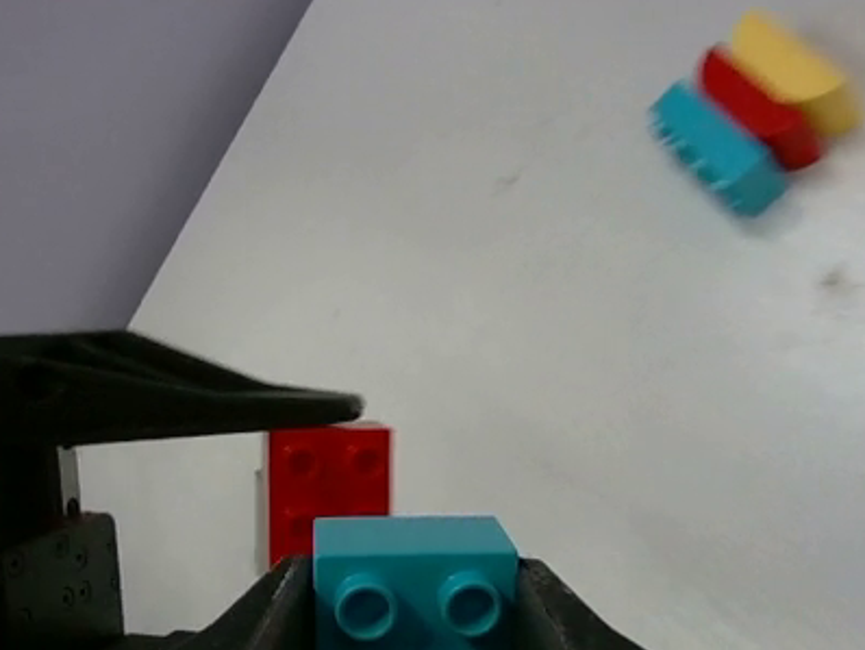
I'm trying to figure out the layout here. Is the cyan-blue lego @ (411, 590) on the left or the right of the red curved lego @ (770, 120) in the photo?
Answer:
left
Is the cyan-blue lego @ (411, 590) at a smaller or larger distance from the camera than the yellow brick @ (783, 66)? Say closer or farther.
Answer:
closer
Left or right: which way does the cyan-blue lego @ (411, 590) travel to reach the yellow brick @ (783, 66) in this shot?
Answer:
right
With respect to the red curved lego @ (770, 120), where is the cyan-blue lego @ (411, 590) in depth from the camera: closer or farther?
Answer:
closer
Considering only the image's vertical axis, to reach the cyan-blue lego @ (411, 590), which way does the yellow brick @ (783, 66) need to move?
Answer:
down
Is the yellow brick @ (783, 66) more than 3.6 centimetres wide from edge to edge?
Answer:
no
